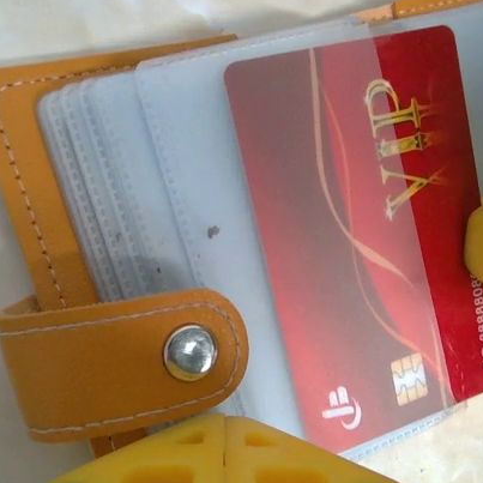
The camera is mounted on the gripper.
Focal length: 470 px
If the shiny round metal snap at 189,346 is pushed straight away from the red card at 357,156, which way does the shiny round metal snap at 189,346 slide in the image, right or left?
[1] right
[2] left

2

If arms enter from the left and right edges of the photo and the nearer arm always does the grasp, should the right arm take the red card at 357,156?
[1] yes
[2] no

1

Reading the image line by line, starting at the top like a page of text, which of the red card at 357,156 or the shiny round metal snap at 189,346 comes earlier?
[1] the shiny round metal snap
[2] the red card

2

